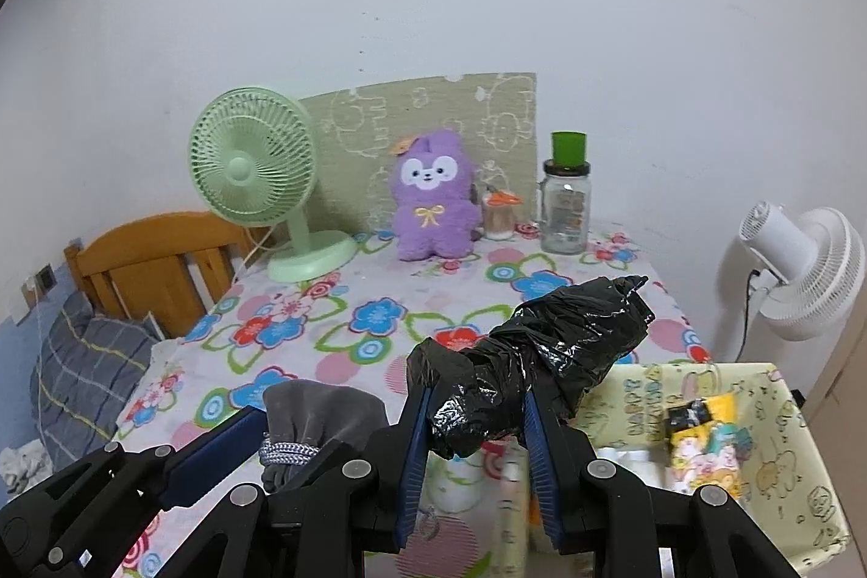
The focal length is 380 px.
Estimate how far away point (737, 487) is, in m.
0.177
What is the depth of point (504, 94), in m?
0.576
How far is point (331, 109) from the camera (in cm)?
58.7
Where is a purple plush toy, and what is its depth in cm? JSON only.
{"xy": [435, 220], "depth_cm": 56.3}
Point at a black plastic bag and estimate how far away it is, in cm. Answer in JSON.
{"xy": [566, 335], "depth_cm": 13.4}
